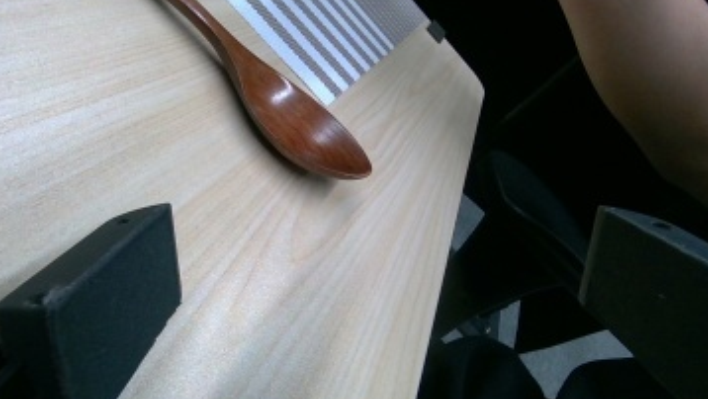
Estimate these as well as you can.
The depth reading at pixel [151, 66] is fifteen centimetres.
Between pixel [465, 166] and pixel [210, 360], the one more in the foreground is pixel [210, 360].
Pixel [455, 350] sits twenty-eight centimetres from the camera.
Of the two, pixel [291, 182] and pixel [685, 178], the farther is pixel [685, 178].
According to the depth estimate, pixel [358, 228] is nineteen centimetres from the camera.
